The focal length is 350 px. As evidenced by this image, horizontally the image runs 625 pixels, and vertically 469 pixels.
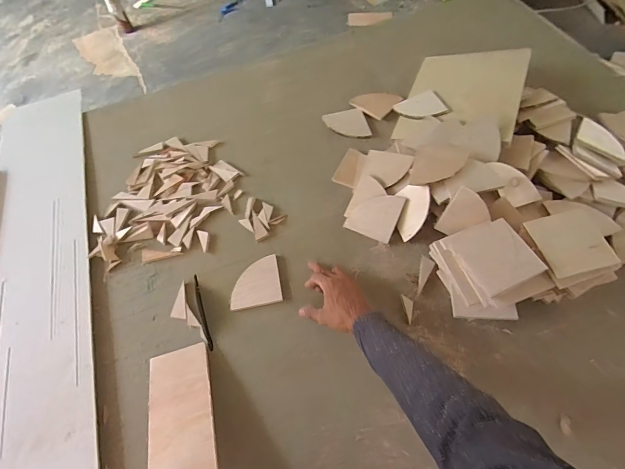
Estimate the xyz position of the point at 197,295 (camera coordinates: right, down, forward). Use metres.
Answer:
(-0.222, 0.119, 0.683)

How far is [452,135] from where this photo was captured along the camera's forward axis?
0.721 meters

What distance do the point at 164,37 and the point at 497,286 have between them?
2.474 metres

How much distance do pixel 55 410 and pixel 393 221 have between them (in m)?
0.680

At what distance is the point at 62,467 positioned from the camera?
1.786 feet

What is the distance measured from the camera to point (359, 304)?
0.584 meters

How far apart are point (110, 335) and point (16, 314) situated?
0.620ft

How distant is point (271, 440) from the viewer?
1.845 feet

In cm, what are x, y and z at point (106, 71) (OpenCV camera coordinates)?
(-126.3, -99.6, 216.6)

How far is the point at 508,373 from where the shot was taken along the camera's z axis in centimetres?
58.2

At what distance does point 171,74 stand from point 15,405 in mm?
2034

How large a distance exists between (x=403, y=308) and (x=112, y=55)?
2475 millimetres

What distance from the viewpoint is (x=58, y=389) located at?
60.4cm

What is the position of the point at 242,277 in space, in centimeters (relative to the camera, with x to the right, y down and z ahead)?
(-13.7, 8.5, 69.3)

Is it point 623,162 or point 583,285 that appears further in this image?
point 623,162

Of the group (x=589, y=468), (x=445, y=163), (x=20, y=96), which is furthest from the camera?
(x=20, y=96)

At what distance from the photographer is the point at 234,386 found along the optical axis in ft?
1.966

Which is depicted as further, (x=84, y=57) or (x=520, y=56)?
(x=84, y=57)

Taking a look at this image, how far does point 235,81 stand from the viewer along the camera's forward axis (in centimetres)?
100.4

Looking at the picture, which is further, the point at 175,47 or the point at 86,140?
the point at 175,47

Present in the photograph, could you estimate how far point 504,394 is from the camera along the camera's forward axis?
22.47 inches

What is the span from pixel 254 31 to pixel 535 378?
253.4 cm

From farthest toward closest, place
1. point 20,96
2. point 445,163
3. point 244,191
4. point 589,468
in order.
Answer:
point 20,96, point 244,191, point 445,163, point 589,468
